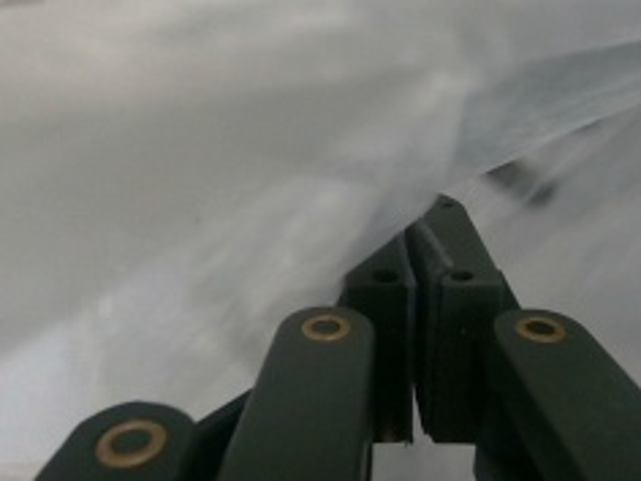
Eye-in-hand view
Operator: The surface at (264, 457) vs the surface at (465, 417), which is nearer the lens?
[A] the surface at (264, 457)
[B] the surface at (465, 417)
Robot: A
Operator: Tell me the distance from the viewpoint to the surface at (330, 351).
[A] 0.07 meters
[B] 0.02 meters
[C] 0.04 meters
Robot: A
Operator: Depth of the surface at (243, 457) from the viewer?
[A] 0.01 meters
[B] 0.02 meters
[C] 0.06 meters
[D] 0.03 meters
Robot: C
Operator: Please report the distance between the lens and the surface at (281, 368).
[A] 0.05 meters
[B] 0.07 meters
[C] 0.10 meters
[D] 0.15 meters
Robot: B
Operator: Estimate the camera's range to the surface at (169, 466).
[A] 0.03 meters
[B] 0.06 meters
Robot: B
